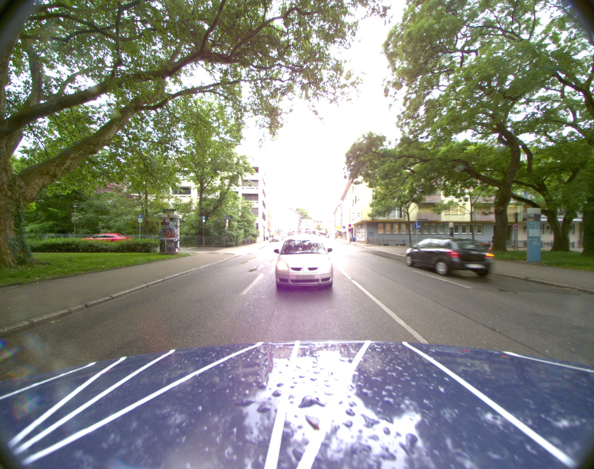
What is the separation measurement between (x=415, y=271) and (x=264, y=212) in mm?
48089

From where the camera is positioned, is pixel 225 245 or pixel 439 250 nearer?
pixel 439 250

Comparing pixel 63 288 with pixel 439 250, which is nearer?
pixel 63 288

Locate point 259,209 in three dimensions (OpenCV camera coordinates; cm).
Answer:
(-864, -600, 4619)

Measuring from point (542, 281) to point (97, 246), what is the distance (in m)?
25.5

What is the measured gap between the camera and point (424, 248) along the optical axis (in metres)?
9.29

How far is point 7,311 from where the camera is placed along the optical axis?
178 inches

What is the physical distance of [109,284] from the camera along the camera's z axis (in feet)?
22.9

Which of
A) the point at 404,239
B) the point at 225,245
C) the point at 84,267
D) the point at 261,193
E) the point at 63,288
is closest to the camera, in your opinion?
the point at 63,288

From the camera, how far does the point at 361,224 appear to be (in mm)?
40150

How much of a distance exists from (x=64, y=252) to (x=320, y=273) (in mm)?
21589

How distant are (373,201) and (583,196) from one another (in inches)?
955

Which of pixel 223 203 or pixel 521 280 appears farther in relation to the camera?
pixel 223 203

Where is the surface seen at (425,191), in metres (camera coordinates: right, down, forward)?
(13.36, -4.76, 21.88)

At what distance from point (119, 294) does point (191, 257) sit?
9.13 meters

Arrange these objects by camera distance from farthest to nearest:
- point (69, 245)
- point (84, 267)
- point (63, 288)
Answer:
point (69, 245) → point (84, 267) → point (63, 288)

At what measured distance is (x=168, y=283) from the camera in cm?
756

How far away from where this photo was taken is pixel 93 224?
26083 millimetres

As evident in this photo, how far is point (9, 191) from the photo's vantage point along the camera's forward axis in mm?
7023

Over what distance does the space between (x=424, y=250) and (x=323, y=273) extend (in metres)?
6.03

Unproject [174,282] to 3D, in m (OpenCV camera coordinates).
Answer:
(-4.54, 1.69, 7.64)

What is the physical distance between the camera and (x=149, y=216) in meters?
26.5

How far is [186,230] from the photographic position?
22.8 metres
